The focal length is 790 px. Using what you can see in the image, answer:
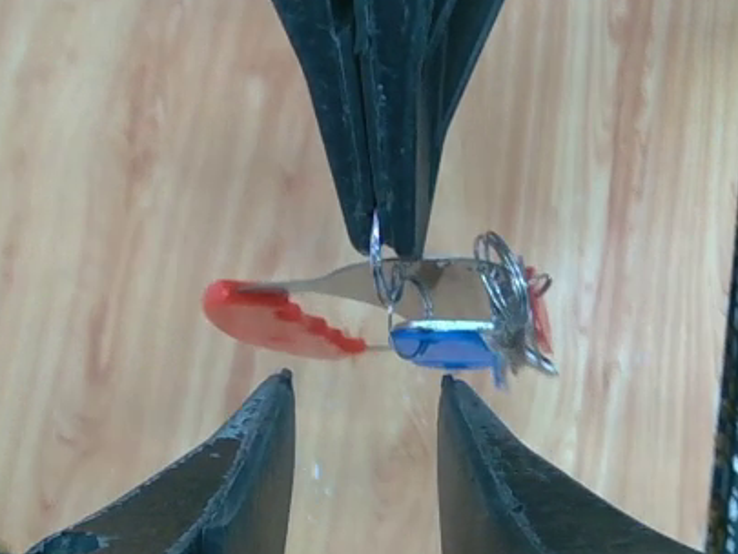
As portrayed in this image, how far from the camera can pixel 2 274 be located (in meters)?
0.518

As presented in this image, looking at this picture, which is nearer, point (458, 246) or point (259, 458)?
point (259, 458)

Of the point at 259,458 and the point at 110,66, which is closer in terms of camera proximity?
the point at 259,458

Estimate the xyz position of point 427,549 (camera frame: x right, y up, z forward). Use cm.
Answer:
(3.2, -15.0, 42.8)

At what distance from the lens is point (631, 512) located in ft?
1.354

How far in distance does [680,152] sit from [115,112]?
35.7 centimetres

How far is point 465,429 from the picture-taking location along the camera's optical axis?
0.372 ft

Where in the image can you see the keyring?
(390, 287)

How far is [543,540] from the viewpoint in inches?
2.99

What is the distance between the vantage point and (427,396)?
446mm

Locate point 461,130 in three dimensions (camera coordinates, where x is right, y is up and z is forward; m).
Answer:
(0.056, 0.088, 0.478)

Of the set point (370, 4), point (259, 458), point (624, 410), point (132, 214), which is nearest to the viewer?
point (259, 458)

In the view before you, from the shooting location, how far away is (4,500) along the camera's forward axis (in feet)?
1.583

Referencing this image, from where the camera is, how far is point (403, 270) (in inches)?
6.60

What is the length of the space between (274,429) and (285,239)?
0.377 meters

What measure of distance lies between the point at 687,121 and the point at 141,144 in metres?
0.338

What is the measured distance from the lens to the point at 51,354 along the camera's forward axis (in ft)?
1.635

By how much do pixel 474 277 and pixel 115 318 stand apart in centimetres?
37.0
